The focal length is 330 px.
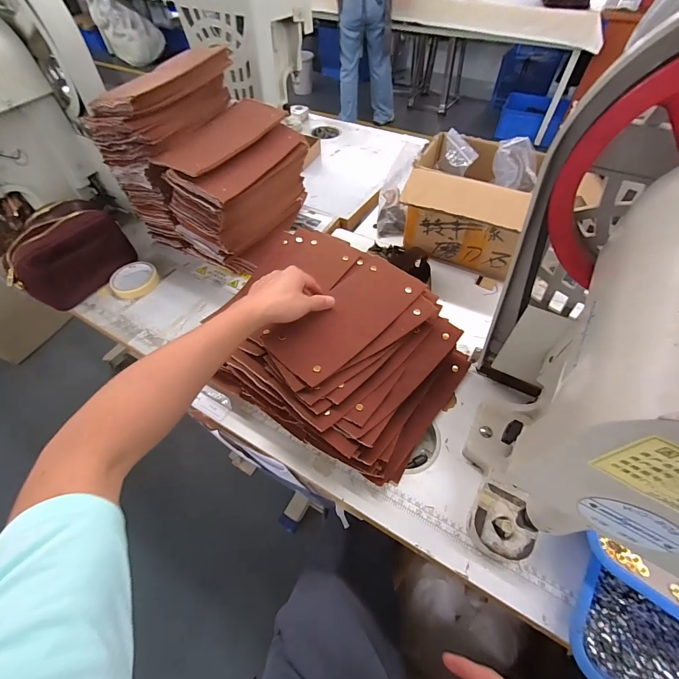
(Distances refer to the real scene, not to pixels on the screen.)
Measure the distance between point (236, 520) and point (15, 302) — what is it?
119.0cm

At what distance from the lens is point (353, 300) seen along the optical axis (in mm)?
543

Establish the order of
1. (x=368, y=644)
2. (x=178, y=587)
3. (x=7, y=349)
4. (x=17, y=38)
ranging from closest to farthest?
(x=368, y=644)
(x=17, y=38)
(x=178, y=587)
(x=7, y=349)

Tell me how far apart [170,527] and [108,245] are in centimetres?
63.2

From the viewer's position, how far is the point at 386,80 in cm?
207.7

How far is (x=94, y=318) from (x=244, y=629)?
753 millimetres

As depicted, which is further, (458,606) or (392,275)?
(458,606)

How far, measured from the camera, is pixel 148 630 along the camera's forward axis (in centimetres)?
68.8

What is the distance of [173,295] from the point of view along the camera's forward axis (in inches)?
26.21

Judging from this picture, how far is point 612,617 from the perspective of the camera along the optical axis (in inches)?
14.42

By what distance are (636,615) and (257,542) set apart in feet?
2.453

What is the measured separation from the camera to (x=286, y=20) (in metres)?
0.888

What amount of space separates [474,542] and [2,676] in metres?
0.430

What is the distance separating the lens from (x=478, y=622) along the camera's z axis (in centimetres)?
77.9

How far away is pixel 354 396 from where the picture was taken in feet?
1.516

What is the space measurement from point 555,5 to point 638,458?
251.8 cm

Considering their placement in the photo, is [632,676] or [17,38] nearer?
[632,676]

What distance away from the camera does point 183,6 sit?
78.3cm

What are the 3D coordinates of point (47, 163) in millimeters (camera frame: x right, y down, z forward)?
(-583, -351, 666)

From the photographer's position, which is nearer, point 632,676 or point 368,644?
point 632,676

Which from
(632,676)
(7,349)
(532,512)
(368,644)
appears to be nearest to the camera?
(532,512)

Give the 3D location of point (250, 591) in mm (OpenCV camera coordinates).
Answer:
(-213, 602, 798)

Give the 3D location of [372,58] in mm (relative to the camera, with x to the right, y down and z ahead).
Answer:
(201, -1696, 2017)
